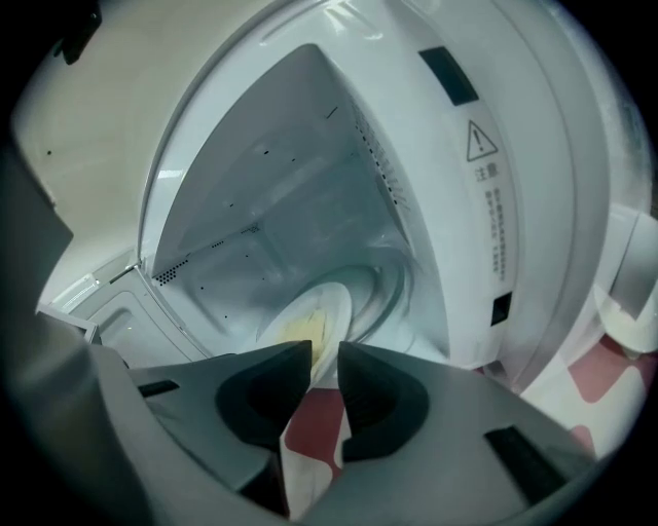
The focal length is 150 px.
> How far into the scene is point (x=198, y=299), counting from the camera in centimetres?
About 20cm
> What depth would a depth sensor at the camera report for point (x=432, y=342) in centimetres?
About 9cm
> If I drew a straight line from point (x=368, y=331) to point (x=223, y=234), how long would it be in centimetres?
About 29cm
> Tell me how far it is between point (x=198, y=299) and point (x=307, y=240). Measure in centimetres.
About 24cm
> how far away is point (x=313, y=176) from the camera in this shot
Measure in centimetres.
About 26cm
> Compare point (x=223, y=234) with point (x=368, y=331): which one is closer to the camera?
Point (x=368, y=331)
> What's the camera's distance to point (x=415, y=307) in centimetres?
About 13cm
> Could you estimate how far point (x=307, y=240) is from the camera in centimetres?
About 34cm
